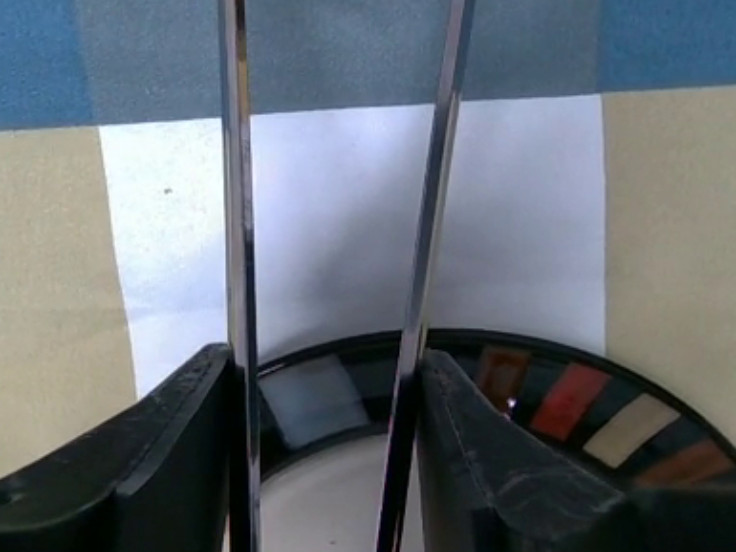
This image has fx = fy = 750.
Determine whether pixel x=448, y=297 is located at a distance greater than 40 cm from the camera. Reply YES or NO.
NO
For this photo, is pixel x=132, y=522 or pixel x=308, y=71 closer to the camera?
That's pixel x=132, y=522.
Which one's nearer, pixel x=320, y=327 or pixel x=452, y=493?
Pixel x=452, y=493.
